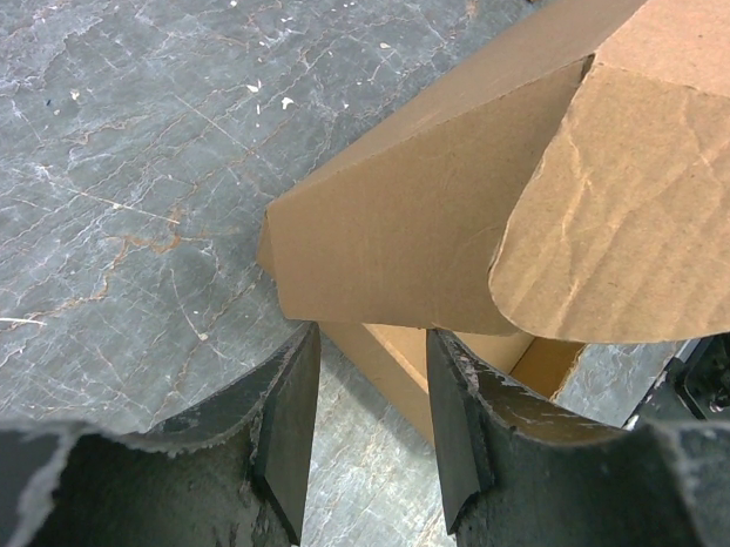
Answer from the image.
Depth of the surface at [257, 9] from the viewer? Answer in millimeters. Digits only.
349
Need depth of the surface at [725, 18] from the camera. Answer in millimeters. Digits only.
98
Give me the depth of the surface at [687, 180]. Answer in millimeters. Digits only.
78
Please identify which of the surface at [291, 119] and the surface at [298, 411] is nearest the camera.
surface at [298, 411]
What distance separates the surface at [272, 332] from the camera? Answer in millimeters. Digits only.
282
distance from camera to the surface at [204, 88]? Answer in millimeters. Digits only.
315
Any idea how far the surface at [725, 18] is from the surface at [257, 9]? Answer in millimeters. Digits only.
333
